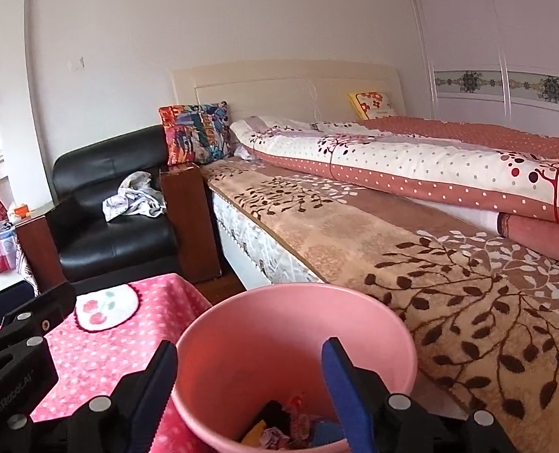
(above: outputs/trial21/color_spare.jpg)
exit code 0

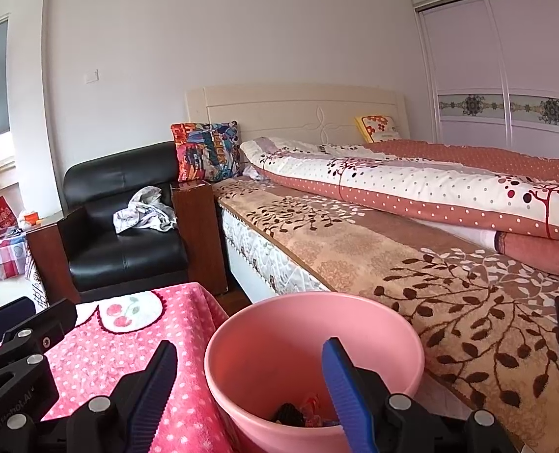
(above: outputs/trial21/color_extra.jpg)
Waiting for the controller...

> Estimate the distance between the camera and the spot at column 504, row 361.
0.24 m
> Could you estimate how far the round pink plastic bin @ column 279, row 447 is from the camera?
0.20 m
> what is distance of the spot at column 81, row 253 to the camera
1.19 m
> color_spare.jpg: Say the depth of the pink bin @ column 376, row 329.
0.30 m
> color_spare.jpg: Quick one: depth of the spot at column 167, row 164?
1.62 m
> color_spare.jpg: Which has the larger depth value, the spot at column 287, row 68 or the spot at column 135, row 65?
the spot at column 287, row 68
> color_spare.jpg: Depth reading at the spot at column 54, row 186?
1.45 m
